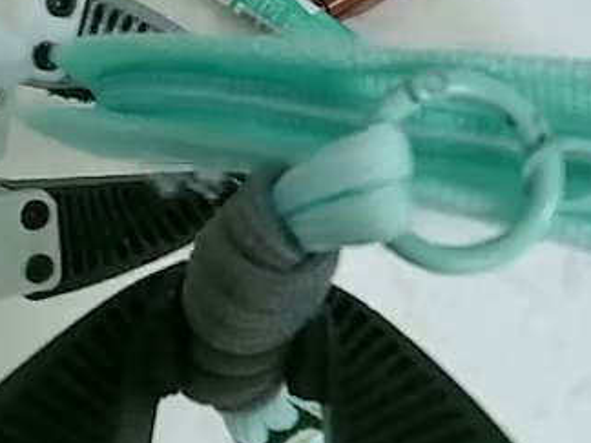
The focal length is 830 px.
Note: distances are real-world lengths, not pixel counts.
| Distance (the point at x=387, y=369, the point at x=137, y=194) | 8.7 cm |
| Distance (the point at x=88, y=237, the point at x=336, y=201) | 8.9 cm |
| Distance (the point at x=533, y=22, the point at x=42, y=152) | 20.9 cm |
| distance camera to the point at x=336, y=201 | 9.8 cm |
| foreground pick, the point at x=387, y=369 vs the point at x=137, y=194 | the point at x=387, y=369 |
